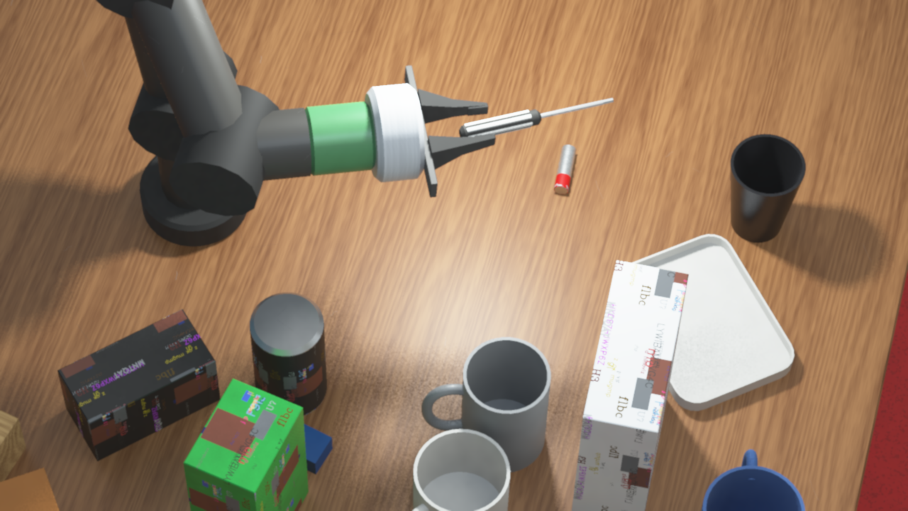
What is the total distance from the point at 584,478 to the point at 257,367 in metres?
0.32

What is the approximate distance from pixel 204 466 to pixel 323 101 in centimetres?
52.4

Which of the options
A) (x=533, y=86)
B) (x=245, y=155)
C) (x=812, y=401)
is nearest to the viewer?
(x=245, y=155)

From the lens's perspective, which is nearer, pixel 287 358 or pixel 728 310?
pixel 287 358

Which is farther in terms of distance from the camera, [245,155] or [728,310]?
[728,310]

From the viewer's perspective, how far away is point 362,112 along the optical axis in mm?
2248

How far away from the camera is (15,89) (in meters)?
2.58

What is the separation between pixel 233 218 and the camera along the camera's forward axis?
247.6 cm

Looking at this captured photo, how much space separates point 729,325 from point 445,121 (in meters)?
0.36

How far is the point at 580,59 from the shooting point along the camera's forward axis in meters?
2.62

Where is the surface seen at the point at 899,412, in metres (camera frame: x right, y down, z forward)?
(0.553, 0.195, 3.228)

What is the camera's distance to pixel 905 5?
8.720 feet

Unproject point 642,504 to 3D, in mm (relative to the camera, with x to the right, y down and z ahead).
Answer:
(163, 215, 2249)

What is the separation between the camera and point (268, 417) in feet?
7.25

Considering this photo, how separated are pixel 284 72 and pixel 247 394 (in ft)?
1.59

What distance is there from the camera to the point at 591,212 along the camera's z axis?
2517 millimetres

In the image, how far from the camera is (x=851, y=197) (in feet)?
8.30

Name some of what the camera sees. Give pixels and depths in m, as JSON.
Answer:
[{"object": "can", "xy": [289, 349], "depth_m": 2.288}, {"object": "mug", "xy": [501, 387], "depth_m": 2.382}]
